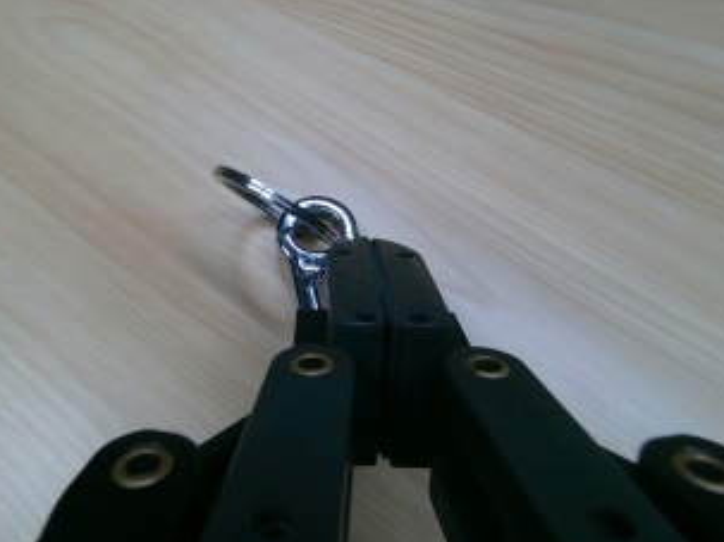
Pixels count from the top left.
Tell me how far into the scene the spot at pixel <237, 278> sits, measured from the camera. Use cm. about 11.7 centimeters
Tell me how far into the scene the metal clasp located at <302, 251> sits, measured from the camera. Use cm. about 10.3 centimeters
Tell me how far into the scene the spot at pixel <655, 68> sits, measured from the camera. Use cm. about 15.4 centimeters
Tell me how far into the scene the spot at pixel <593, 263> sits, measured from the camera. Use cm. about 12.4 centimeters
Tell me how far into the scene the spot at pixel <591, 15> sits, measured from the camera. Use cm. about 16.3 centimeters
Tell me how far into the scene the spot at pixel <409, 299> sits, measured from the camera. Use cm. about 8.3 centimeters
